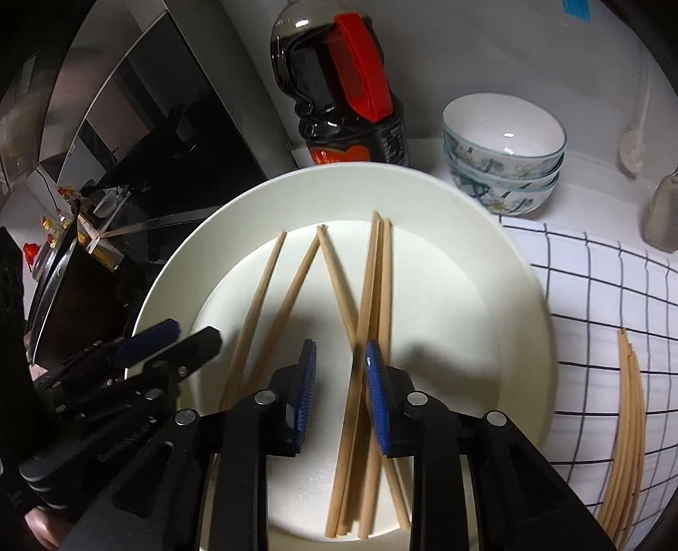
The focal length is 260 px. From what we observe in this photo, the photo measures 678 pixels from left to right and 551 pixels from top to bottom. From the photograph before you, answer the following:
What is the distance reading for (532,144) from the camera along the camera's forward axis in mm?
151

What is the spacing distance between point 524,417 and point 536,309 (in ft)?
0.173

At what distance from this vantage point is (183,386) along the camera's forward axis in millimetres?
192

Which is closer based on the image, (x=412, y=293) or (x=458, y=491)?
(x=458, y=491)

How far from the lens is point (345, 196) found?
206 millimetres

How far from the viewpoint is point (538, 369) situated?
91 mm

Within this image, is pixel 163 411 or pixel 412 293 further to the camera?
pixel 412 293

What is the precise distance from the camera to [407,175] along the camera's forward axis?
164mm

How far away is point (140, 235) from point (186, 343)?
0.520 metres

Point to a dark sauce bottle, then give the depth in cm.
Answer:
(339, 106), 17.3 cm

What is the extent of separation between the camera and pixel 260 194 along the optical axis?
0.209m

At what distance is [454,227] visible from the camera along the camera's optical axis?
15.9 centimetres

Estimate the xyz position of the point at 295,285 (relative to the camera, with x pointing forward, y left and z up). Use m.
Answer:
(0.206, 0.035, 0.003)

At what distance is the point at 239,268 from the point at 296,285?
0.073 m

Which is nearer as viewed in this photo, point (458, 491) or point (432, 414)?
point (458, 491)

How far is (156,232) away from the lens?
16.56 inches

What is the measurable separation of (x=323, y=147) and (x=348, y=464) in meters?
0.235

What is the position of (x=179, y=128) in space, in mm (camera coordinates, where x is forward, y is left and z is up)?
(224, 194, 193)
